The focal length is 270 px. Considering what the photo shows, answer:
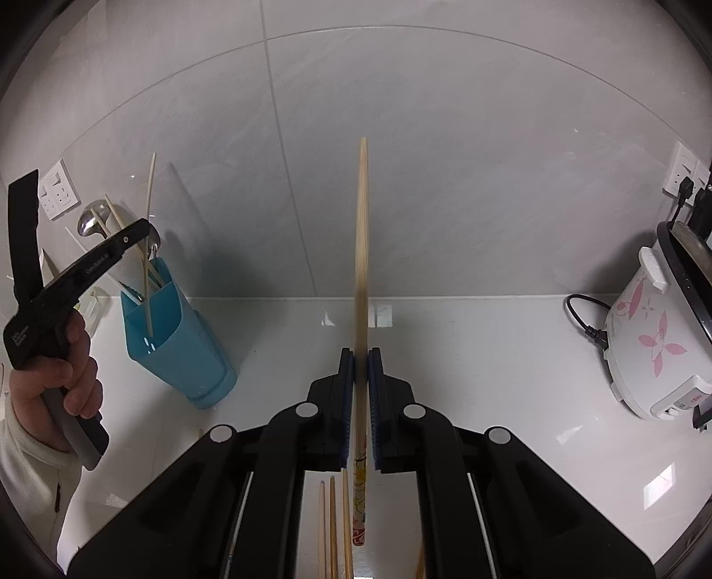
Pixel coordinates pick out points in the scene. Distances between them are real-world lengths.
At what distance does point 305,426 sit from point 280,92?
10.02 inches

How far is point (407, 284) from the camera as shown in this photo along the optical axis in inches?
14.83

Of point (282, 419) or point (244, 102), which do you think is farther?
point (244, 102)

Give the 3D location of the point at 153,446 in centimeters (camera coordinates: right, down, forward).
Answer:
(-28.6, 21.5, 24.6)

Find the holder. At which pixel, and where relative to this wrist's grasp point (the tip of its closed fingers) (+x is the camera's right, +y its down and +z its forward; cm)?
[178,348], offset (-18.2, 2.1, 9.2)

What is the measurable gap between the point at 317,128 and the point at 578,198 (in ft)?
1.02

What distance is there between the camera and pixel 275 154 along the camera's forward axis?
0.24 meters

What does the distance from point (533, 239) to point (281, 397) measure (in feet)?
1.23

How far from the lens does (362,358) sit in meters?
0.12

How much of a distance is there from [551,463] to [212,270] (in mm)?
530

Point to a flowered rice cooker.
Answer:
(654, 343)

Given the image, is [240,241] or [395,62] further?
[240,241]

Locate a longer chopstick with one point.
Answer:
[363, 250]

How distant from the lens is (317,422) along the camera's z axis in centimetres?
7.6

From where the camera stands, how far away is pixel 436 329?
0.36 metres

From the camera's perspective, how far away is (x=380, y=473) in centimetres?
24.3

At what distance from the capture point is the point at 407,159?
9.54 inches

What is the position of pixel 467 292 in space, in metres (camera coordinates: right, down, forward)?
(0.155, 0.004, 0.384)

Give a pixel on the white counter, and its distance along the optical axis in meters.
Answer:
(490, 356), 0.326 meters

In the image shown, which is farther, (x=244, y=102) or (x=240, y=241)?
(x=240, y=241)

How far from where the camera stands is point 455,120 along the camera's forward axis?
20.7 centimetres
